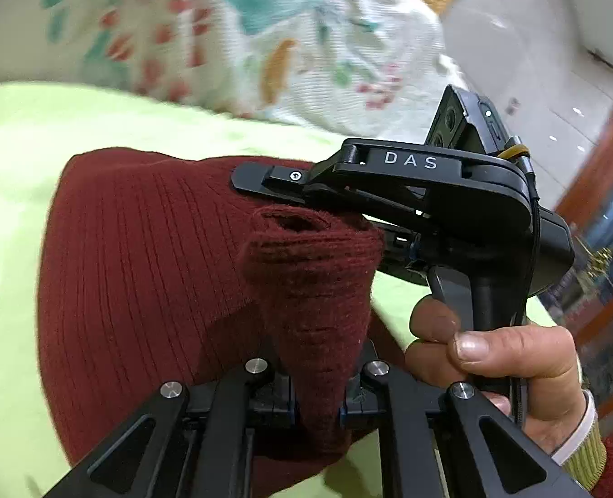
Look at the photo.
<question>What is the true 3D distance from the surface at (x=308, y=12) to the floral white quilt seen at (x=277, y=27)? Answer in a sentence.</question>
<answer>From the surface at (x=308, y=12) to the floral white quilt seen at (x=277, y=27) it is 6.5 centimetres.</answer>
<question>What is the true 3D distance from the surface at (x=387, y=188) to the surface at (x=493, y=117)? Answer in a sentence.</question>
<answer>From the surface at (x=387, y=188) to the surface at (x=493, y=117) it is 10.0 centimetres.</answer>
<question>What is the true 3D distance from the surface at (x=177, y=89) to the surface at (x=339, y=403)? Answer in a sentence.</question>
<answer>From the surface at (x=177, y=89) to the surface at (x=339, y=403) it is 42.3 centimetres.</answer>
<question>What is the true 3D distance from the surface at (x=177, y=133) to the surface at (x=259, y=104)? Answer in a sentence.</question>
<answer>From the surface at (x=177, y=133) to the surface at (x=259, y=104) it is 14.9 centimetres.</answer>
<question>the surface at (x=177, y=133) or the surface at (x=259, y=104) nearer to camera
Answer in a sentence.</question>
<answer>Between the surface at (x=177, y=133) and the surface at (x=259, y=104), the lens is nearest to the surface at (x=177, y=133).</answer>
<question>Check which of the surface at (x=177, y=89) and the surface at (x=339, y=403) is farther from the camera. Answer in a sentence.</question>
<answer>As for the surface at (x=177, y=89) and the surface at (x=339, y=403), the farther away is the surface at (x=177, y=89).</answer>
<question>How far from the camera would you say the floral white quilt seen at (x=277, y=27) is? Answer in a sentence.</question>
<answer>Seen from the camera, the floral white quilt seen at (x=277, y=27) lies at a depth of 33.4 centimetres.</answer>
